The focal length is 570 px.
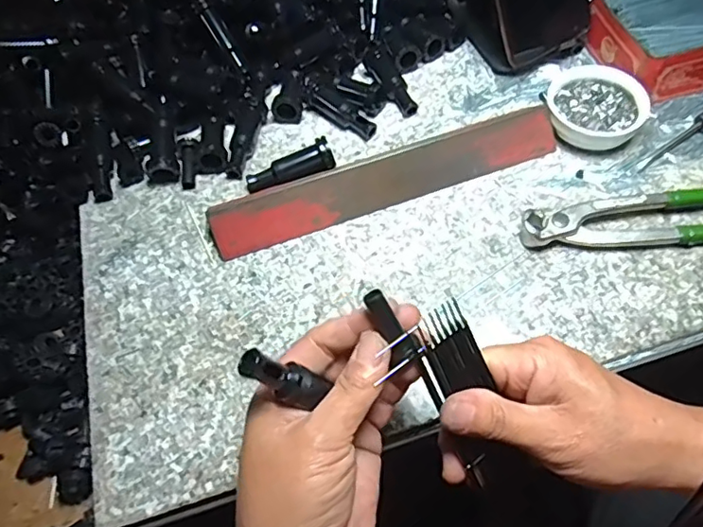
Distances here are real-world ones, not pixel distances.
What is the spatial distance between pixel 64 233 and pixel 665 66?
467 mm

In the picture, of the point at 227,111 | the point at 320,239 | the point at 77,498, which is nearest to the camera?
the point at 77,498

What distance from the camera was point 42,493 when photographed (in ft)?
1.167

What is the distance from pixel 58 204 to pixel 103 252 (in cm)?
5.9

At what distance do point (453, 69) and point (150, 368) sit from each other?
34.0 cm

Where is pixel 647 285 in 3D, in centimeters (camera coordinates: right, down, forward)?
(19.5, 1.4, 36.3)

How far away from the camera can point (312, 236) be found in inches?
15.96

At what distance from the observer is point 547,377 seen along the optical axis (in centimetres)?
26.6

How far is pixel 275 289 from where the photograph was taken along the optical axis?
1.266ft

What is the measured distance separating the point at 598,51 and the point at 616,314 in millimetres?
245

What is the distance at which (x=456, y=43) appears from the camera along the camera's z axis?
1.607 ft

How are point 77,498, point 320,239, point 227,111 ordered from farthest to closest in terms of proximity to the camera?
point 227,111
point 320,239
point 77,498

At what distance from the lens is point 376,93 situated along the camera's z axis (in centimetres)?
45.0

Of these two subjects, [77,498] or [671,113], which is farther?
[671,113]

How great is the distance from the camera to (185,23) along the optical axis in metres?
0.477

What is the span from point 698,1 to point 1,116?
0.567 m

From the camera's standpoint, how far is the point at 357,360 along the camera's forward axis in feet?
0.874

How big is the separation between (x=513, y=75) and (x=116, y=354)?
14.77 inches

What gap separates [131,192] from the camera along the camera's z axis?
17.41 inches

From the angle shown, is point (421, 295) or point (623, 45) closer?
point (421, 295)

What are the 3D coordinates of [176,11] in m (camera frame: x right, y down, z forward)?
(-0.143, -0.207, 0.474)

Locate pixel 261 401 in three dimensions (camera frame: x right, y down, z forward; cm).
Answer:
(-4.1, 6.4, 26.8)

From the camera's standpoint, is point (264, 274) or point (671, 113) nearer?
point (264, 274)
